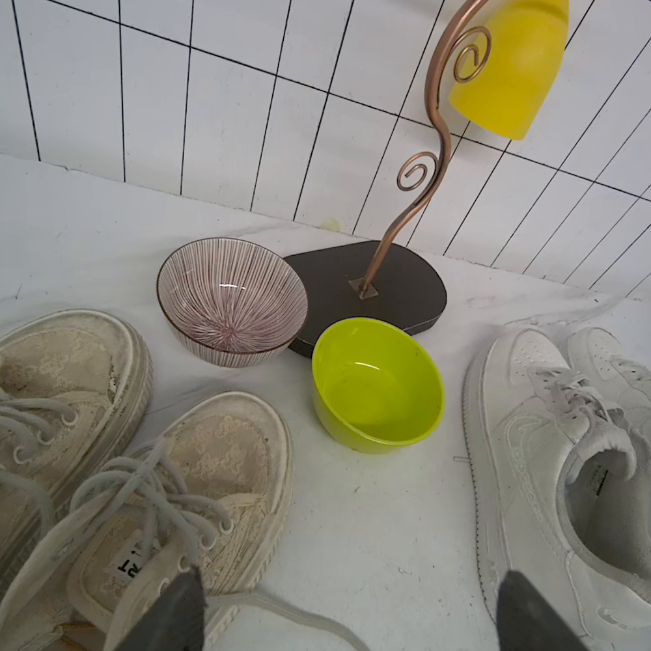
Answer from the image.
1. Sideways, where's the pink ribbed bowl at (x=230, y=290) compared to the fingertips?
[A] left 3.6 inches
[B] right 3.6 inches
A
2. From the tips of the fingers, how far is it to the beige sneaker at (x=130, y=534)?
[A] 6.8 inches
[B] 13.4 inches
A
3. The pink ribbed bowl: still ahead of the fingertips after they advance 7 inches in the direction they face?
[A] Yes
[B] No
A
